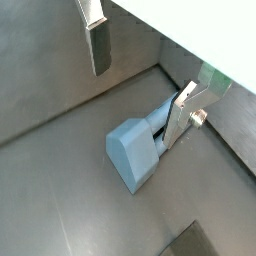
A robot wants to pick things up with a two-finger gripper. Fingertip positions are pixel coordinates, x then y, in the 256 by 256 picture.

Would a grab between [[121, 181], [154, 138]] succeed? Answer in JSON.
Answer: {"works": true}

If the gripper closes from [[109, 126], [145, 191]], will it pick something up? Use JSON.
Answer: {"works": true}

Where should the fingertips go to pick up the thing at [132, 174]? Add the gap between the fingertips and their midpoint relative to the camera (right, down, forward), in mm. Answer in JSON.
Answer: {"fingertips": [[110, 172], [156, 135]], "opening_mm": 75, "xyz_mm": [13, 24, 206]}

